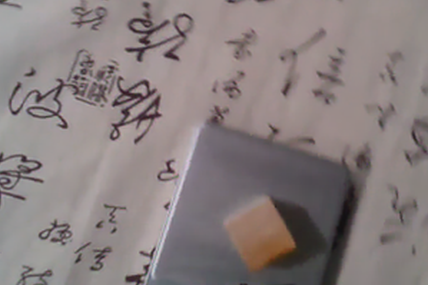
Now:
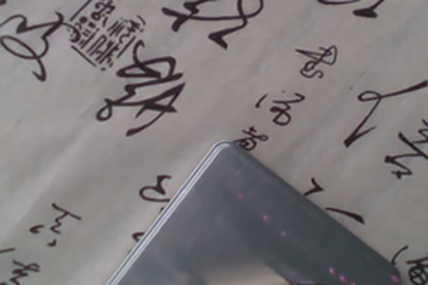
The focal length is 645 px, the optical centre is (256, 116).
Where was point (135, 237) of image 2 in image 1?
[166, 207]
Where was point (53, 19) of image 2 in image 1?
[56, 84]
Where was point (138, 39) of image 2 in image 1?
[117, 76]
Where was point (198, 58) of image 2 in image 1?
[162, 73]
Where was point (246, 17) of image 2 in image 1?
[184, 33]
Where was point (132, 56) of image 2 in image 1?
[118, 89]
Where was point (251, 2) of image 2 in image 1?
[183, 21]
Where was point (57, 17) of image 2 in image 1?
[59, 82]
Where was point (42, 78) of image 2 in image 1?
[64, 126]
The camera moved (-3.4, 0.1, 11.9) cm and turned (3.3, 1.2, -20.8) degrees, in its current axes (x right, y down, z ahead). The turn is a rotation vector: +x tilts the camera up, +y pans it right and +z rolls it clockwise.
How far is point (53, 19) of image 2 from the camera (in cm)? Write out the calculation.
In image 1: (56, 84)
Lens distortion: small
Without the rotation = (56, 84) rotated by (-3.3, -1.2, 20.8) degrees = (60, 49)
Disparity in y = 49 − 19 = 30 px
Pixels from centre = 49 − 116 = -67 px
Depth = (focal length × move down − pixels from centre × move ahead) / disparity = (645 × 0.1 − (-67) × 11.9) / 30 = (64.5 − (-797.3)) / 30 = 861.8 / 30 = 28.7 cm
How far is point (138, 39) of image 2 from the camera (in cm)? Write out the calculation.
In image 1: (117, 76)
Lens distortion: small
Without the rotation = (117, 76) rotated by (-3.3, -1.2, 20.8) degrees = (120, 63)
Disparity in y = 63 − 39 = 24 px
Pixels from centre = 63 − 116 = -53 px
Depth = (focal length × move down − pixels from centre × move ahead) / disparity = (645 × 0.1 − (-53) × 11.9) / 24 = (64.5 − (-630.7)) / 24 = 695.2 / 24 = 29.0 cm
